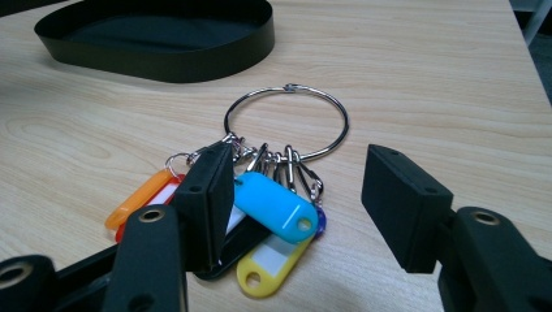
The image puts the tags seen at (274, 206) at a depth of 13.4 centimetres.
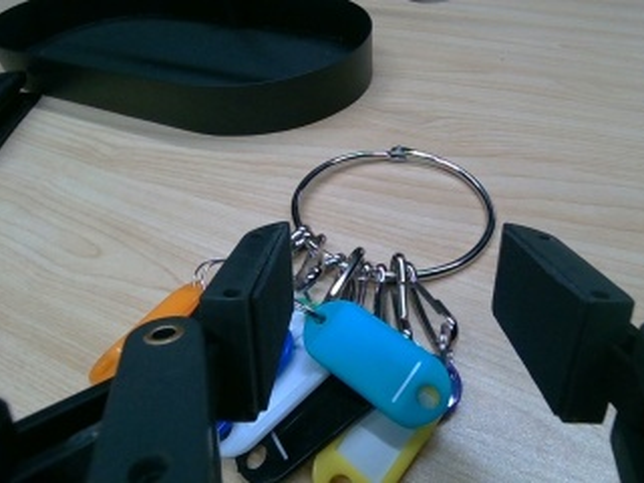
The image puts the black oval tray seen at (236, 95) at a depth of 23.4 centimetres.
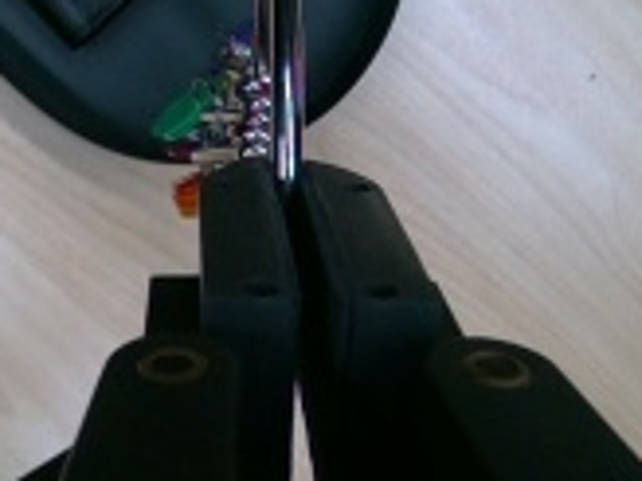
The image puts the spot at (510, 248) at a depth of 35.5 centimetres.
